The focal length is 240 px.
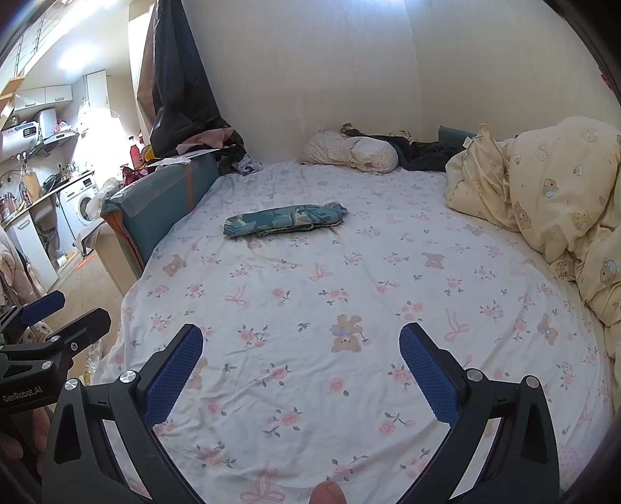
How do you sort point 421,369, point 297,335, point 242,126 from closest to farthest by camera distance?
point 421,369
point 297,335
point 242,126

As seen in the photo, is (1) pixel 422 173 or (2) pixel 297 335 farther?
(1) pixel 422 173

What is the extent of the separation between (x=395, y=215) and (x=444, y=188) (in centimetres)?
39.1

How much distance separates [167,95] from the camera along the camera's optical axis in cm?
77.7

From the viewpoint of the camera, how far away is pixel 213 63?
3.548ft

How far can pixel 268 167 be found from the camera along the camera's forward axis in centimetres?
134.1

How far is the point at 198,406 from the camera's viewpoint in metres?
0.252

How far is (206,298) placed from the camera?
440 millimetres

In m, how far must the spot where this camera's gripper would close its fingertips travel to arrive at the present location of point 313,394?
0.196

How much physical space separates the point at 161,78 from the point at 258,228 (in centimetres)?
91.4

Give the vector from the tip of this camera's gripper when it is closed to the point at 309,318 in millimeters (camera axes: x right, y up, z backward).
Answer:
(10, -63, -254)

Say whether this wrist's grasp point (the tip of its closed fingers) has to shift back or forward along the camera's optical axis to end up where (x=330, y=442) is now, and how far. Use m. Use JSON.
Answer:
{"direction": "forward", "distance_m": 0.081}

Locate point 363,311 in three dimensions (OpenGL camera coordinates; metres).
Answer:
(0.101, -0.088, -0.378)

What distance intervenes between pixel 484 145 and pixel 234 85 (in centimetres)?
144.8

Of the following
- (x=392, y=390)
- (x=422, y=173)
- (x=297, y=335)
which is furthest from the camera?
(x=422, y=173)

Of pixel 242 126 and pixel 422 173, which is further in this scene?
pixel 242 126

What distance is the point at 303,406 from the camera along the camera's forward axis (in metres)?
0.255

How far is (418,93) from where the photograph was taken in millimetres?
1297

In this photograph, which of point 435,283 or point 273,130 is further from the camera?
point 273,130

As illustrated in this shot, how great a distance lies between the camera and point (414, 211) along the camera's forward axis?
638 millimetres

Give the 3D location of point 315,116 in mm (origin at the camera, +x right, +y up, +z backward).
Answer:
(91, 943, -1397)

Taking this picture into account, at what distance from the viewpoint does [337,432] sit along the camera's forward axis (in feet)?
0.723

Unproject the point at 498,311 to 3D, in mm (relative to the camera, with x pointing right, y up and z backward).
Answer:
(339, -94, -300)

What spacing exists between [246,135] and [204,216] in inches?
37.51

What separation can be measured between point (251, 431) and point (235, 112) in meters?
1.643

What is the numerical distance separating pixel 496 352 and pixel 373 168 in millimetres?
994

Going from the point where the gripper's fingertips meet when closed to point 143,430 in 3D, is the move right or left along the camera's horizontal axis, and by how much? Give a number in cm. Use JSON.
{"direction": "left", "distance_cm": 4.4}
